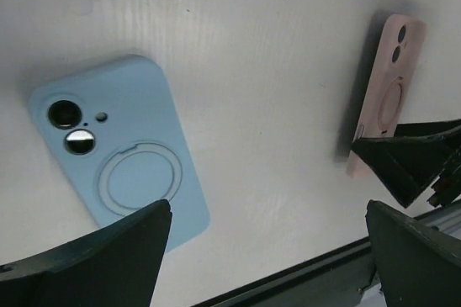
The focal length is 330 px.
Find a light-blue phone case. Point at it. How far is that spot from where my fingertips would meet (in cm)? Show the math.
Where the fingertips would meet: pixel (267, 206), depth: about 14.9 cm
Light-blue phone case: pixel (139, 163), depth: about 21.4 cm
Ahead = object depth - fingertip depth = 21.4 - 14.9 = 6.5 cm
Right of the fingertips: about -8.4 cm
Down from the fingertips: about -2.0 cm
Distance = sqrt(ahead^2 + right^2 + down^2) = sqrt(6.5^2 + (-8.4)^2 + (-2.0)^2) = 10.8 cm
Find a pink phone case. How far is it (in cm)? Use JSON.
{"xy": [405, 32], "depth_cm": 29.9}
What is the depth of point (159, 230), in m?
0.135
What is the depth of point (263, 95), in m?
0.260
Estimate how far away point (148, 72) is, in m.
0.192
